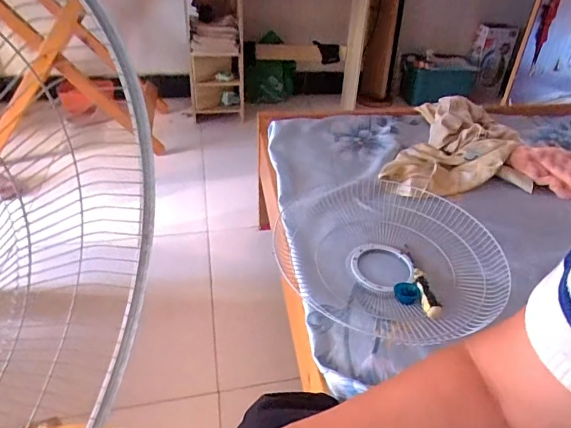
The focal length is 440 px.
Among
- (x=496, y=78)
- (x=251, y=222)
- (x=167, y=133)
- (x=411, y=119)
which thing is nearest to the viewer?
(x=411, y=119)

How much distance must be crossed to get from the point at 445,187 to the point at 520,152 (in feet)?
0.718

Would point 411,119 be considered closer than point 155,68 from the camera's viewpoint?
Yes

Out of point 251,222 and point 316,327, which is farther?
point 251,222

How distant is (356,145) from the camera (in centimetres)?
119.5

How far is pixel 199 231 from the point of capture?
4.759 ft

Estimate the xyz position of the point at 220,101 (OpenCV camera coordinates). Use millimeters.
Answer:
(-296, -516, 2023)

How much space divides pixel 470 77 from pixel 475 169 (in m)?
1.498

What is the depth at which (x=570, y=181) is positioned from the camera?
40.49 inches

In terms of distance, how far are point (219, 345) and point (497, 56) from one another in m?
2.049

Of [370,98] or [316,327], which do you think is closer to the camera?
[316,327]

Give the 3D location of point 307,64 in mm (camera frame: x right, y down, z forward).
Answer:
(107, -728, 2125)

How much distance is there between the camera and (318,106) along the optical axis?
91.37 inches

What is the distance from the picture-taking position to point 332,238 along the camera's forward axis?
2.879 feet

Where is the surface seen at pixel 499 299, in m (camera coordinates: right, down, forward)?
(0.372, 0.149, 0.738)

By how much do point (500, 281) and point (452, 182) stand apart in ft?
1.101

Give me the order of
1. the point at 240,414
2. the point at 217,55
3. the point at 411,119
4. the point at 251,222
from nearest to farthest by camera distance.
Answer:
the point at 240,414 < the point at 411,119 < the point at 251,222 < the point at 217,55

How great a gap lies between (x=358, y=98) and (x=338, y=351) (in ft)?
6.548

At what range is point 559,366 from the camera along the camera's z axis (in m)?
0.255

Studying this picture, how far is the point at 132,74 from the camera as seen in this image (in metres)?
0.326

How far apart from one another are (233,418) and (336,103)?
1.879 meters

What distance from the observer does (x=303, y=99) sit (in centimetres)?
229.2

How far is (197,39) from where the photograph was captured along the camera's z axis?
1.796 meters
